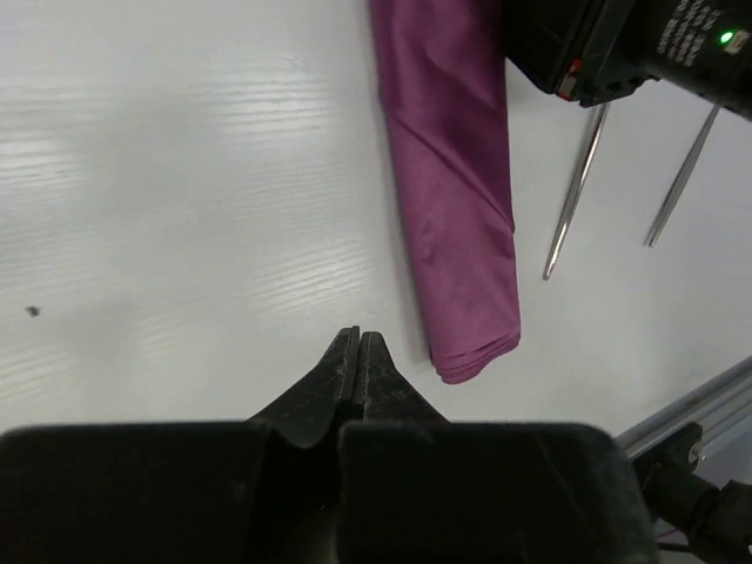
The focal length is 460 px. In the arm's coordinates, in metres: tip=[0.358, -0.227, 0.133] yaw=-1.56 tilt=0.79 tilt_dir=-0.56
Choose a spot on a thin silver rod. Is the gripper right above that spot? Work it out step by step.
Thin silver rod: at (593, 134)
Where the gripper would land: (261, 270)
Offset right in the picture: about 0.263 m
Offset up in the picture: about 0.080 m
Picture right, in the arm's axes = (cos(yaw), sin(yaw)) = (cos(-1.56), sin(-1.56)) = (0.011, -1.000)
Picture up, in the arm's axes = (-sin(yaw), cos(yaw)) = (1.000, 0.011)
Move = offset right * picture right + offset up * picture up = 0.263 * (0.011, -1.000) + 0.080 * (1.000, 0.011) = (0.083, -0.262) m
Goal = tip + move = (0.358, -0.227) + (0.083, -0.262) = (0.441, -0.489) m
Distance to move = sqrt(0.083^2 + (-0.262)^2) = 0.275 m
Lined up (within 0.02 m)? 0.275 >= 0.02, so no
